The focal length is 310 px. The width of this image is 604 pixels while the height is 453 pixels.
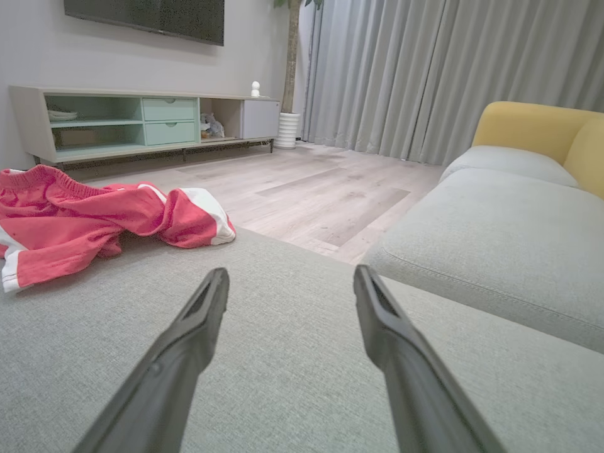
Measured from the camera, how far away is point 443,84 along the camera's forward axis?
3.199 m

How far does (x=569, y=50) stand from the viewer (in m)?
2.676

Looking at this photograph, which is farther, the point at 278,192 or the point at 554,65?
the point at 554,65

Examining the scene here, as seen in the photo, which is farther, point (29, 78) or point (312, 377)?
point (29, 78)

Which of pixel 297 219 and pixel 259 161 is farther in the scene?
pixel 259 161

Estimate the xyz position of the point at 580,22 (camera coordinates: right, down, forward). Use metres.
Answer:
(2.251, -1.649, 2.602)

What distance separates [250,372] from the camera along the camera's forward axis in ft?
0.736

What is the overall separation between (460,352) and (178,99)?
2279mm

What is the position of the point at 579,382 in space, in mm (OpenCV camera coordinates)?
(238, 133, 257)

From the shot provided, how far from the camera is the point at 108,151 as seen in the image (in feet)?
5.967

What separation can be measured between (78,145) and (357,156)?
99.03 inches

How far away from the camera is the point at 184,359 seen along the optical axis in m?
0.072

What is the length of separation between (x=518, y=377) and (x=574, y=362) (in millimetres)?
87

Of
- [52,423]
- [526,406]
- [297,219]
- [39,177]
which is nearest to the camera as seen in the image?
[52,423]

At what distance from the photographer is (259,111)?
279.1 cm

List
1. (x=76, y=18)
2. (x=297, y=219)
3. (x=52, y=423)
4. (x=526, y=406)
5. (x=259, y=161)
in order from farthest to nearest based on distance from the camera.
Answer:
(x=259, y=161)
(x=76, y=18)
(x=297, y=219)
(x=526, y=406)
(x=52, y=423)

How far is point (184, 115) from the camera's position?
2.174m

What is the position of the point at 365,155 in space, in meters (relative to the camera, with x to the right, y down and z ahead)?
(0.694, -0.783, 3.548)

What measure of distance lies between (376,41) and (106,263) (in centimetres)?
376.9

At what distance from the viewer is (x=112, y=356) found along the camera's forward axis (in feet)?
0.743

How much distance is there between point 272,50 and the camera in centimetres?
324.4

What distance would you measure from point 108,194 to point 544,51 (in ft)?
11.901
